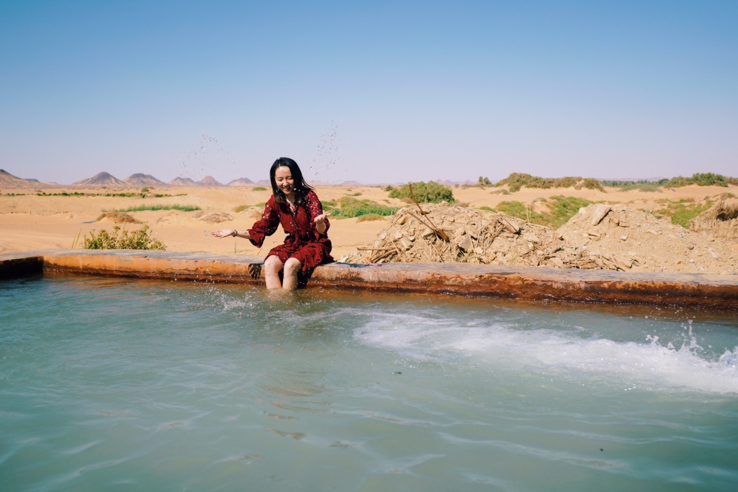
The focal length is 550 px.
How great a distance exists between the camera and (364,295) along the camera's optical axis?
4.45m

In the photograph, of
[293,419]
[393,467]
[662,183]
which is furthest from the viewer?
[662,183]

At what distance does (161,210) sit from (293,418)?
18026 millimetres

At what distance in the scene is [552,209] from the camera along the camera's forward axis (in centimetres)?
1700

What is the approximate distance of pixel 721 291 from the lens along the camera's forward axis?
3.71 m

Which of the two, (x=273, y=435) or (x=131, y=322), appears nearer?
(x=273, y=435)

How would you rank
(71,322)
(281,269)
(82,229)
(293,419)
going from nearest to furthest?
(293,419), (71,322), (281,269), (82,229)

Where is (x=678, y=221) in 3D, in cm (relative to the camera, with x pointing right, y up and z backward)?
(770, 62, -1377)

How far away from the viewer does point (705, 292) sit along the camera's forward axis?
3.75 m

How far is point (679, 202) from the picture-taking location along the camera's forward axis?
19.0 meters

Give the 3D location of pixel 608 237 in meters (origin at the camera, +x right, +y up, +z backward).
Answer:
(3.62, 0.13, -8.38)

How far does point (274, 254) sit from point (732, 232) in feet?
31.8

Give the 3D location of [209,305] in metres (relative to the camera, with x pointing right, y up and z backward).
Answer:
(-1.23, -0.45, -4.25)

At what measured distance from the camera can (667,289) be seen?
3.82 m

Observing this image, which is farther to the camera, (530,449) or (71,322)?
(71,322)

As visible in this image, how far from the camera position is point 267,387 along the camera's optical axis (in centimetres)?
260

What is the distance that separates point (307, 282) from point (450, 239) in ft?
7.63

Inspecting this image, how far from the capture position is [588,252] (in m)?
6.82

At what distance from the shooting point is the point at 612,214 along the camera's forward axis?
28.6 ft

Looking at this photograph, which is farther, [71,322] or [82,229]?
[82,229]

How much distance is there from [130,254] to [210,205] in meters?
18.6

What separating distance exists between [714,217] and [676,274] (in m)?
8.35

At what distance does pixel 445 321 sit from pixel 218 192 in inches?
1201
